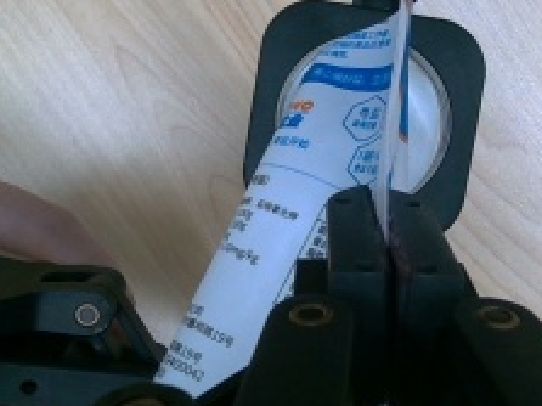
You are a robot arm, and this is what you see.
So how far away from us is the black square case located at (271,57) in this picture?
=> Approximately 17.1 centimeters.
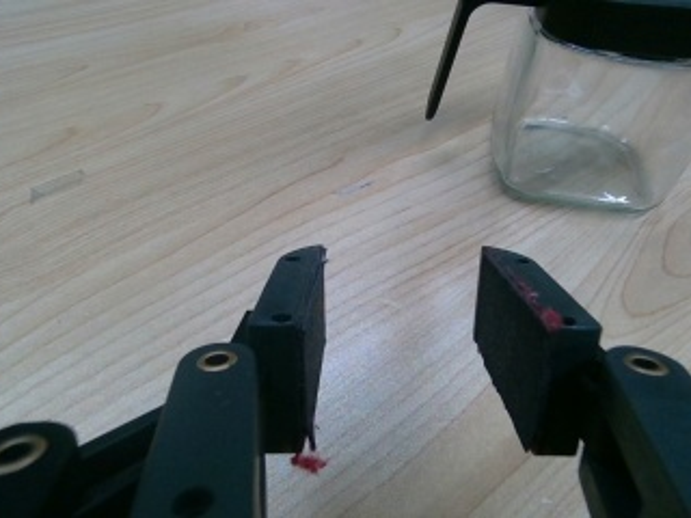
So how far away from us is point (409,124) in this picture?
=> Approximately 23.7 centimeters.
